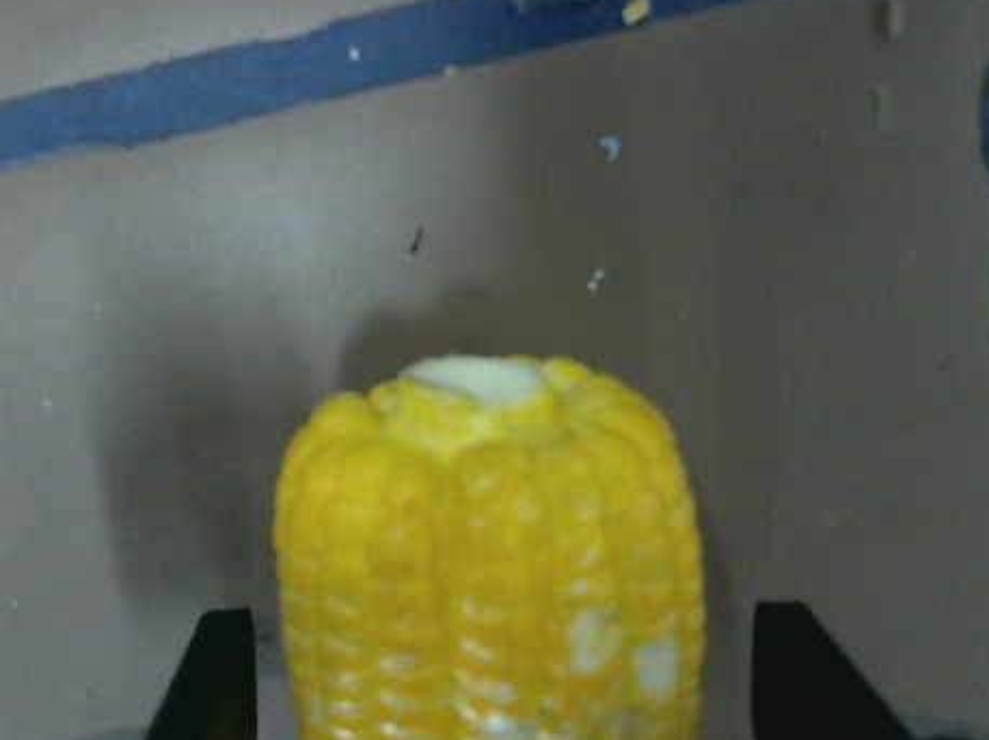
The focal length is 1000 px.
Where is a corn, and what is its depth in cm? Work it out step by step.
Position in the image: (489, 531)
Edges: (281, 580), (700, 580)
Span in pixels = 700 − 281 = 419 px
Actual span ≈ 4.9 cm
Distance from the camera = focal length × actual span / span in pixels = 1000 × 4.9 / 419 = 11.7 cm
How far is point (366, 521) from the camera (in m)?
0.11
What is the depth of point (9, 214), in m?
0.13
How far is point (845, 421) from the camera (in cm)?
14.0
